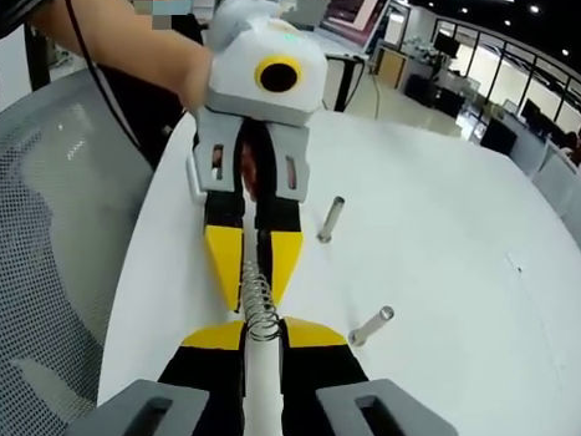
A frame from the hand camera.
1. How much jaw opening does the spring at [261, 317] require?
0.017 metres
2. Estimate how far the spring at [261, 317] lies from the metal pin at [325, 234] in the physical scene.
0.179 metres
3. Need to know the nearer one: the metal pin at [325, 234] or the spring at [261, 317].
The spring
